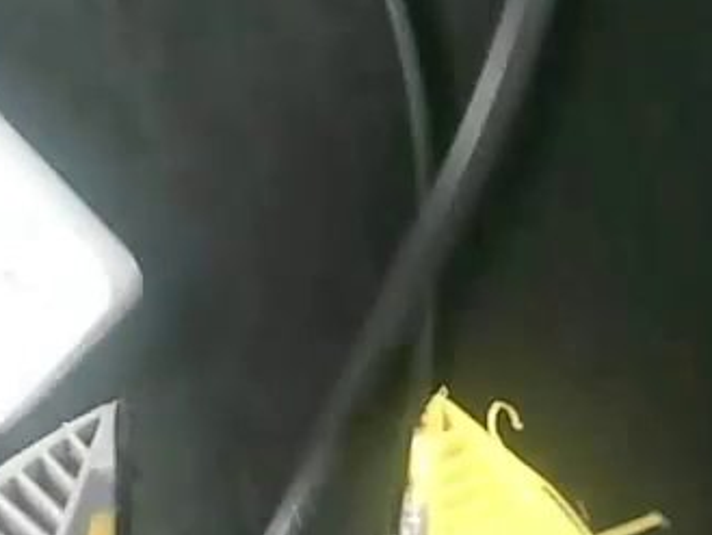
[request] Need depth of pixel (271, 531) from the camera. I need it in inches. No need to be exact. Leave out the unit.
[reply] 5
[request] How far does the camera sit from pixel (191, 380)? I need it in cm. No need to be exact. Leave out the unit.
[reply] 13
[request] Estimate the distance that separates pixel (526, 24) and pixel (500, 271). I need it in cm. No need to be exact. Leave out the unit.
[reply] 3
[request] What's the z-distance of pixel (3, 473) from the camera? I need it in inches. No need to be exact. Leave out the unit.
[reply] 4
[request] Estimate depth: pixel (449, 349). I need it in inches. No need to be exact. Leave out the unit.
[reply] 5
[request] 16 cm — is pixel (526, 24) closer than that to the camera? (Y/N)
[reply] Y
